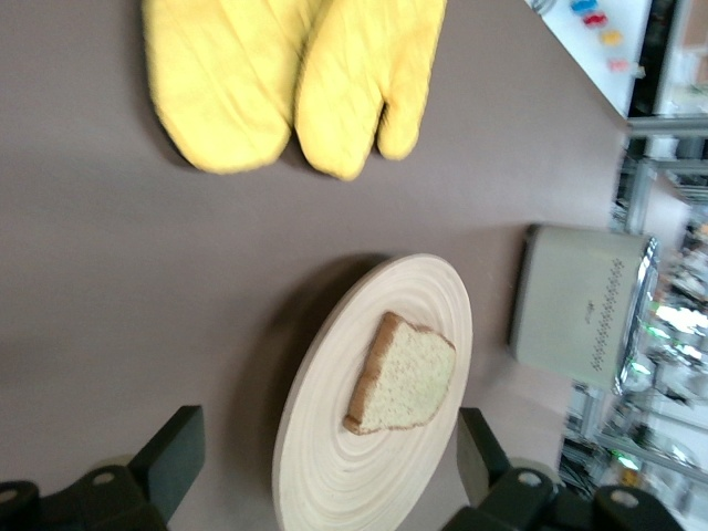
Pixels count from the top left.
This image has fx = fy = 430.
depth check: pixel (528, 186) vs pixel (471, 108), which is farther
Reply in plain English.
Pixel (528, 186) is farther.
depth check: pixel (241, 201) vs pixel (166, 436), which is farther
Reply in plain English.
Pixel (241, 201) is farther.
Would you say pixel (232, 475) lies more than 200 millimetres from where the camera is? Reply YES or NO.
YES
